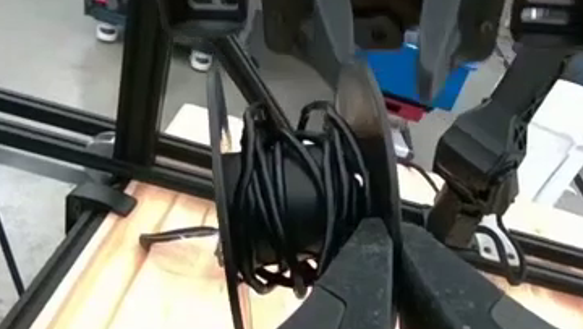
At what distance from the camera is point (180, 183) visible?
57.1 centimetres

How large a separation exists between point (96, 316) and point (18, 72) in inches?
74.44

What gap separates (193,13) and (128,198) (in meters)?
0.348

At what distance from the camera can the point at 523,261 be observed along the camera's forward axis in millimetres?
563

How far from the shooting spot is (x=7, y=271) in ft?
4.427

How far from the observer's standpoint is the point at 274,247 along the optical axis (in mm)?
118

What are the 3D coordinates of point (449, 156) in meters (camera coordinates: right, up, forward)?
(0.165, 0.008, 0.534)

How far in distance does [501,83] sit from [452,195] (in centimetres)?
13.2

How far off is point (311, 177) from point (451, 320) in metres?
0.056

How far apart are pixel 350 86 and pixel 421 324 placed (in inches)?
2.48

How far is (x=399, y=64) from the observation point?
1.889 m

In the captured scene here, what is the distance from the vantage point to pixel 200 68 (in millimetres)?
2441

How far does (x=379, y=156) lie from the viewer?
0.355 ft

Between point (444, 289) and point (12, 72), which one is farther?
point (12, 72)

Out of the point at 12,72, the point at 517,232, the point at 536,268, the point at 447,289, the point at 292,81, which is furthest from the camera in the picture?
the point at 292,81

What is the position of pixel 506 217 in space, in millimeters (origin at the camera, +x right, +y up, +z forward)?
(292, -73, 687)

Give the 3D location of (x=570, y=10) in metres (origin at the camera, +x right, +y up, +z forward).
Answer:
(0.117, 0.064, 0.206)

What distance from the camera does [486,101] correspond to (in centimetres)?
52.7

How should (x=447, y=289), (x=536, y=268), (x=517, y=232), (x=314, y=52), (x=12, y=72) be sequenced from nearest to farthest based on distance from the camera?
(x=447, y=289), (x=314, y=52), (x=536, y=268), (x=517, y=232), (x=12, y=72)

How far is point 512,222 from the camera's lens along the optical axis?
679 mm

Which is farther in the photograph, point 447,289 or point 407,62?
point 407,62

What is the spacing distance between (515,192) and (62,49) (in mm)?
2154

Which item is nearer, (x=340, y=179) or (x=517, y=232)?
(x=340, y=179)
